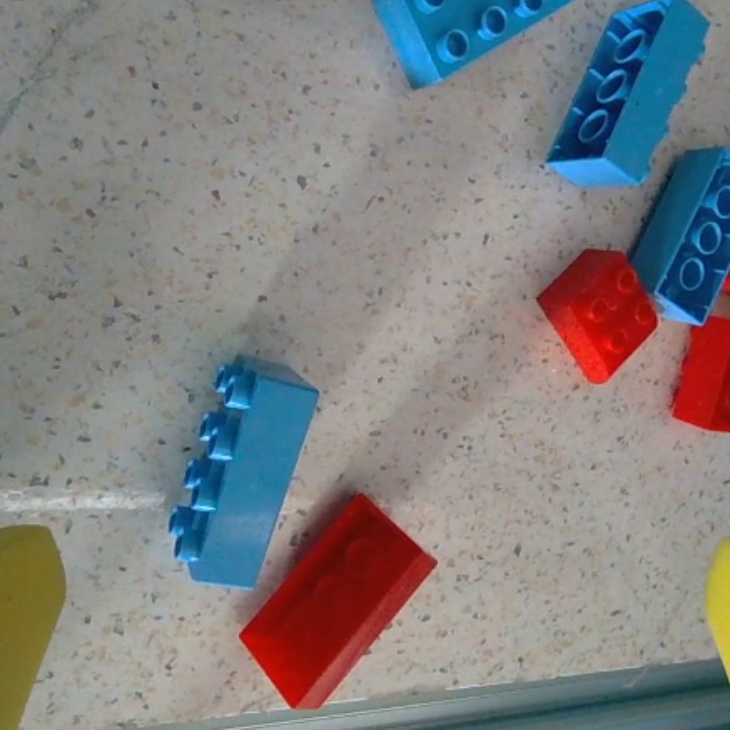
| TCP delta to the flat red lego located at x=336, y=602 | 15 mm left, 105 mm down, 82 mm forward |
